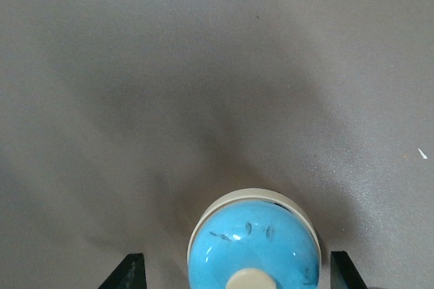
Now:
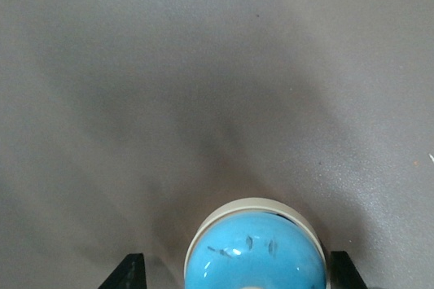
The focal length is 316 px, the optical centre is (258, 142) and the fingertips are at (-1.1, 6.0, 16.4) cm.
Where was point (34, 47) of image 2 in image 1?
[47, 46]
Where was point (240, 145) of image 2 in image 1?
[240, 139]
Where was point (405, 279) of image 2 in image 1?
[394, 265]
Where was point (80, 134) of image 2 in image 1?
[89, 128]
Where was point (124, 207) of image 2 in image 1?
[131, 198]
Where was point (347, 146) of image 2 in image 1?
[341, 140]
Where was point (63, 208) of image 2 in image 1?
[73, 198]
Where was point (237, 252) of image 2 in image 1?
[237, 237]
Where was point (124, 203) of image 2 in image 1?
[131, 193]
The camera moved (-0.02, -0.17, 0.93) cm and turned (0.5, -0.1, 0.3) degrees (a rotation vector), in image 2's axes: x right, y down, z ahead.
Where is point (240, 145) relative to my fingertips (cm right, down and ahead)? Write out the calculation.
Match in image 1: (240, 139)
Lens distortion: small
With the camera's turn undone = (240, 139) rotated by (-0.5, 0.1, -0.3) degrees = (241, 142)
Parallax in y = 142 - 145 = -3 px, too small to triangulate
Estimated depth ≈ 14.6 cm
Right of the camera = (x - centre x) × depth / focal length = (240 - 258) × 14.6 / 316 = -0.8 cm
Down from the camera = (y - centre y) × depth / focal length = (145 - 142) × 14.6 / 316 = 0.1 cm
Offset = (right, down, depth) - fingertips = (-0.8, 0.1, 14.6) - (-1.1, 6.0, 16.4) = (0.3, -5.9, -1.8) cm
Would closing now pinch that exact spot? no
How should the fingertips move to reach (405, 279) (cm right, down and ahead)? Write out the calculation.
Match in image 1: (394, 265)
Lens distortion: small
With the camera's turn undone = (394, 265) rotated by (-0.5, 0.1, -0.3) degrees = (396, 268)
Parallax in y = 268 - 279 = -11 px
Pixels from centre = 268 - 142 = 126 px
Depth = (focal length × move down - pixels from centre × move ahead) / parallax = (316 × (-0.17) - 126 × 0.93) / (-11) = (-53.72 - 117.18) / (-11) = -170.9 / (-11) = 15.5 cm
Right of the camera = (x - centre x) × depth / focal length = (405 - 258) × 15.5 / 316 = 7.2 cm
Down from the camera = (y - centre y) × depth / focal length = (279 - 142) × 15.5 / 316 = 6.7 cm
Offset = (right, down, depth) - fingertips = (7.2, 6.7, 15.5) - (-1.1, 6.0, 16.4) = (8.3, 0.7, -0.9) cm
Would closing now pinch that exact spot? no
